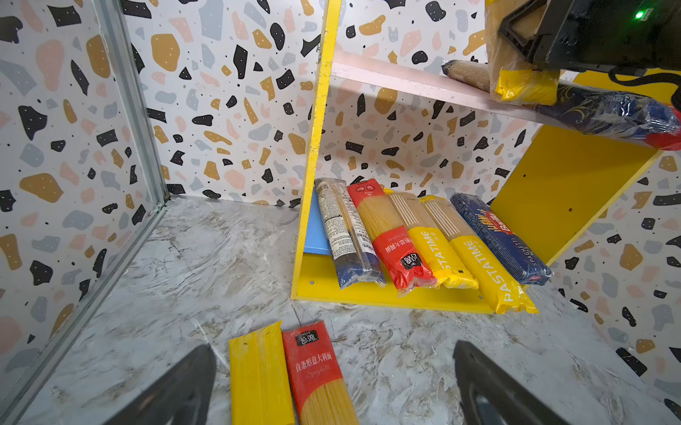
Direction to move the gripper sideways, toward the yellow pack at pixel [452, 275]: right.
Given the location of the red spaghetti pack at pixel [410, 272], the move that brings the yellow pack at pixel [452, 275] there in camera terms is 7.2 cm to the left, 0.6 cm up and 0.8 cm back.
